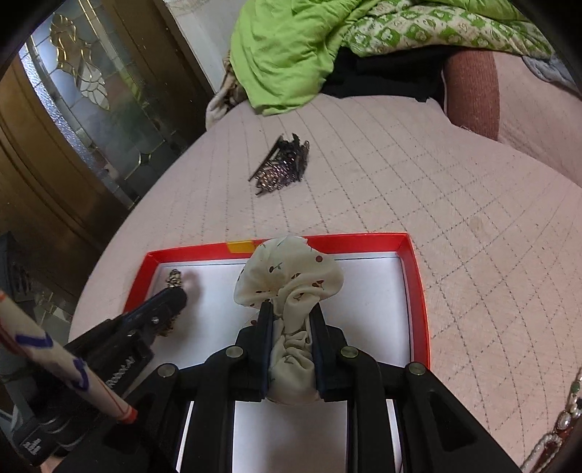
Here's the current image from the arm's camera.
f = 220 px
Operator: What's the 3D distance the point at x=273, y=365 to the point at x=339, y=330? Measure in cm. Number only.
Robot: 3.1
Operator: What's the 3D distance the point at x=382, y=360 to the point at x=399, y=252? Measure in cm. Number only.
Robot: 8.1
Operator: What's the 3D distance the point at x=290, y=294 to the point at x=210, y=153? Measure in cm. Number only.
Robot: 37.7
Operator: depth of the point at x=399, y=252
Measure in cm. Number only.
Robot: 15.6
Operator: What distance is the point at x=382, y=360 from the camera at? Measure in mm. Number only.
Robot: 126
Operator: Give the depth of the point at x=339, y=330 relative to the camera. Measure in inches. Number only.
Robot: 3.5
